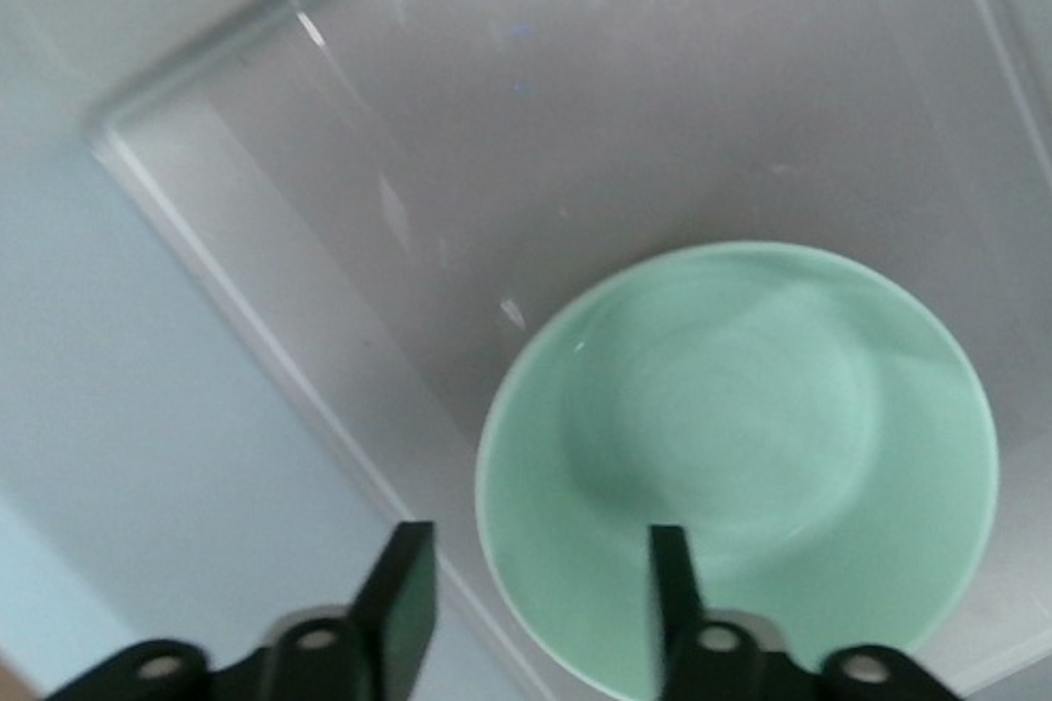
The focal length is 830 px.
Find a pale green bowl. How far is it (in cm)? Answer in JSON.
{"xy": [763, 397], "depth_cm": 24.1}
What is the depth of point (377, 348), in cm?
22.9
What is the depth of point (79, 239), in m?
0.186
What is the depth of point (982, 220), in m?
0.229
